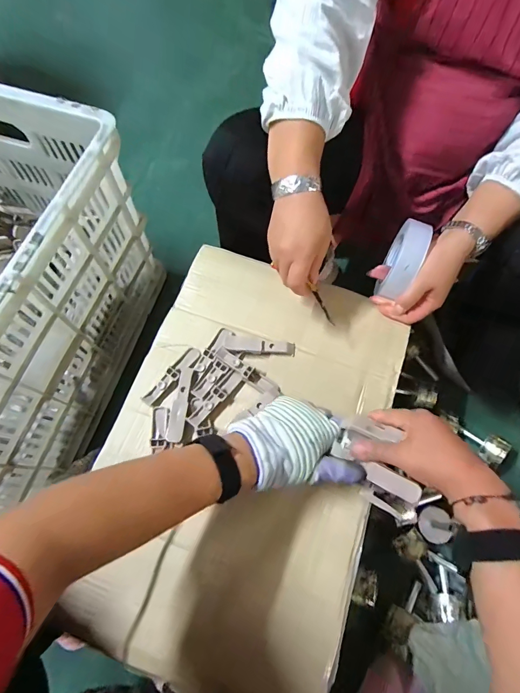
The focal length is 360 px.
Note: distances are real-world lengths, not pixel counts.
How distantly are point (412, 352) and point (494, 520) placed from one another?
50.6 centimetres

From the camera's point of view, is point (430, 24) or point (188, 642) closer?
point (188, 642)

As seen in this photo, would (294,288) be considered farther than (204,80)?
No

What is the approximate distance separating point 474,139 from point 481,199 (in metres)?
0.10

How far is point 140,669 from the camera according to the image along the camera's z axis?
382 mm

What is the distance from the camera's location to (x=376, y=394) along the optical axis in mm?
493

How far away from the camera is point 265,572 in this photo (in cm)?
41.9

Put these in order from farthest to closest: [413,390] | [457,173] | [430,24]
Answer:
[413,390] → [457,173] → [430,24]

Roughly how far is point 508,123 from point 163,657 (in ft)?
2.58

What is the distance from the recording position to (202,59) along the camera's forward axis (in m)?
1.15

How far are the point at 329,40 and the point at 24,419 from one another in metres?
0.65

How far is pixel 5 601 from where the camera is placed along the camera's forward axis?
0.20 meters

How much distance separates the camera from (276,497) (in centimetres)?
44.9

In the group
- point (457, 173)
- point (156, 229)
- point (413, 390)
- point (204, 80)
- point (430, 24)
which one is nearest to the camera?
point (430, 24)

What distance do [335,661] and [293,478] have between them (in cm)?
20.9

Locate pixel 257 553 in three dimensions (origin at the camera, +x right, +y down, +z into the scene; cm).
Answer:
(-0.4, 24.6, 42.7)

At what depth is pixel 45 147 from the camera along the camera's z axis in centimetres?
60.3

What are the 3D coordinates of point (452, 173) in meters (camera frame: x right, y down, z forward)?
(0.293, -0.264, 0.547)

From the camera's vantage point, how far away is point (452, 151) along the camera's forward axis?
1.719 feet

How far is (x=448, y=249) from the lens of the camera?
1.566 ft

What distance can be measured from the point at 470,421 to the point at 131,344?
753 mm

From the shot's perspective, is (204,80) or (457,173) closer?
(457,173)

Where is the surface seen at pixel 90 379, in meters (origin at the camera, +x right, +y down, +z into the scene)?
(-0.338, 0.065, 0.717)
